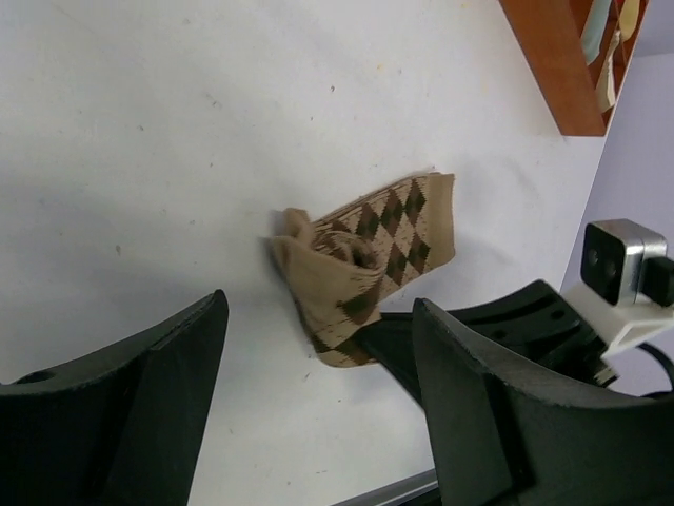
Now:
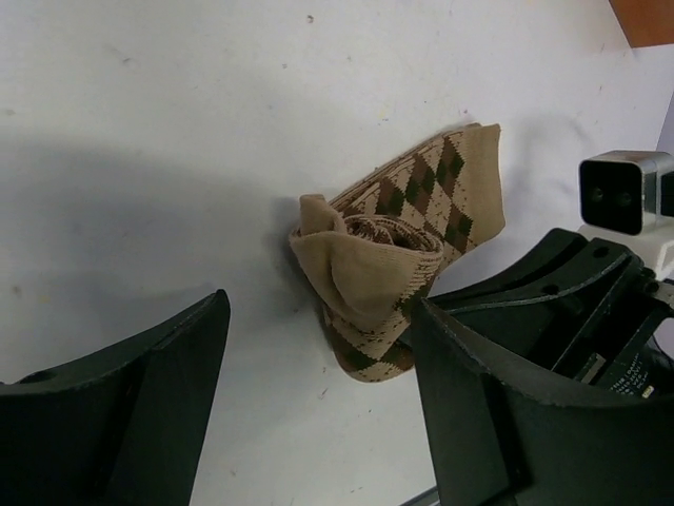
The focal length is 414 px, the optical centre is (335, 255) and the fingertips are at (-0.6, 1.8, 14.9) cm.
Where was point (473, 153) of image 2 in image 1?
[433, 194]
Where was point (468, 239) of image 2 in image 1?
[425, 263]
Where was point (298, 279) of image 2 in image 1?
[278, 275]
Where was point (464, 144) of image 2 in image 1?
[427, 187]
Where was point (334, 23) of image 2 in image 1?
[347, 93]
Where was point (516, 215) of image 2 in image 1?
[466, 250]
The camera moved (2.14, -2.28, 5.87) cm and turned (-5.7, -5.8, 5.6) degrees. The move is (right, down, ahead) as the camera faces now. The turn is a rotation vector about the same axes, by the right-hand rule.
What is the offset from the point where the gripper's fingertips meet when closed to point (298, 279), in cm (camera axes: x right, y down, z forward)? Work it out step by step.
Match in image 1: (278, 275)
Lens distortion: small
With the camera's turn undone = (278, 275) rotated by (5.7, 5.8, -5.6) degrees = (320, 237)
Parallax in y = 237 - 279 = -42 px
Pixels from centre = 237 - 255 = -18 px
Depth = (focal length × move down - pixels from centre × move ahead) / parallax = (414 × (-2.28) - (-18) × 5.87) / (-42) = (-943.92 - (-105.66)) / (-42) = -838.26 / (-42) = 20.0 cm
Right of the camera = (x - centre x) × depth / focal length = (298 - 335) × 20.0 / 414 = -1.8 cm
Down from the camera = (y - centre y) × depth / focal length = (279 - 255) × 20.0 / 414 = 1.2 cm
From the fingertips = (right, down, depth) - fingertips = (-1.8, 1.2, 20.0) - (-0.6, 1.8, 14.9) = (-1.2, -0.6, 5.1) cm
Is that point where the fingertips would close? no
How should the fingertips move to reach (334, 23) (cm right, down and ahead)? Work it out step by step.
Match in image 1: (347, 93)
Lens distortion: small
With the camera's turn undone = (347, 93) rotated by (5.7, 5.8, -5.6) degrees = (372, 40)
Parallax in x = 372 - 334 = 38 px
Pixels from centre = 372 - 335 = 37 px
Depth = (focal length × move right - pixels from centre × move ahead) / parallax = (414 × 2.14 - 37 × 5.87) / 38 = (885.96 - 217.19) / 38 = 668.77 / 38 = 17.6 cm
Right of the camera = (x - centre x) × depth / focal length = (334 - 335) × 17.6 / 414 = 0.0 cm
Down from the camera = (y - centre y) × depth / focal length = (23 - 255) × 17.6 / 414 = -9.9 cm
From the fingertips = (right, down, depth) - fingertips = (0.0, -9.9, 17.6) - (-0.6, 1.8, 14.9) = (0.6, -11.7, 2.7) cm
Is that point where the fingertips would close? no
